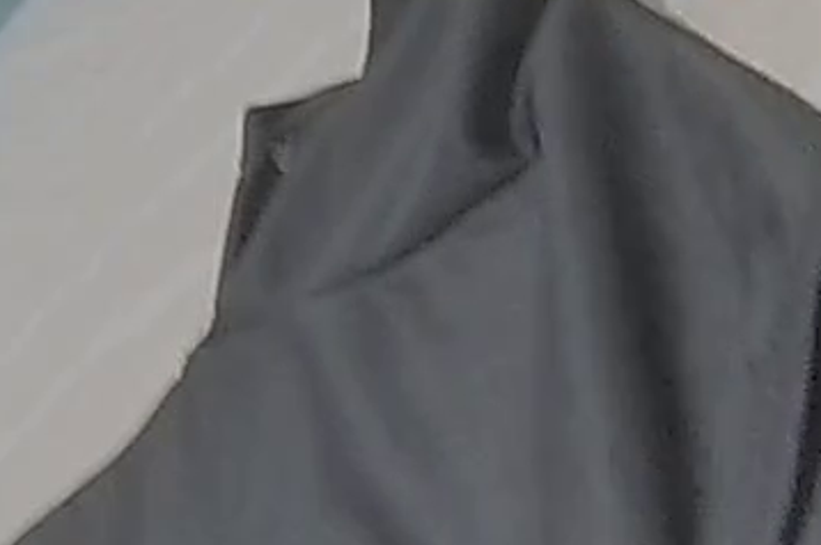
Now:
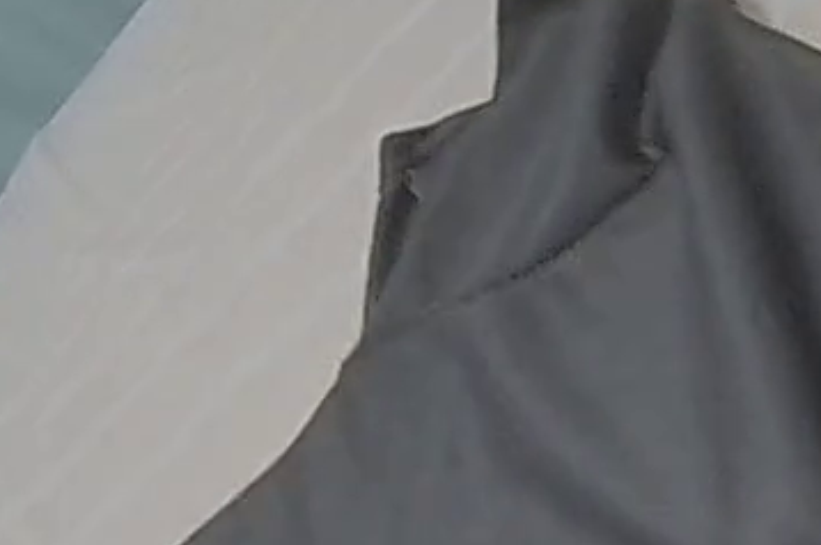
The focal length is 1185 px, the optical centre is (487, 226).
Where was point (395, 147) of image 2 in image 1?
[261, 120]
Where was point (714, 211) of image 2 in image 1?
[572, 224]
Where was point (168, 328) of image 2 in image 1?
[41, 294]
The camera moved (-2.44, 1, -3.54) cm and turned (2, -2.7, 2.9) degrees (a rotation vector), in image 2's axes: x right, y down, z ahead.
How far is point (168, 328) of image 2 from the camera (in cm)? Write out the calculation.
In image 1: (41, 294)
Lens distortion: too large to triangulate
Estimated depth ≈ 61.0 cm
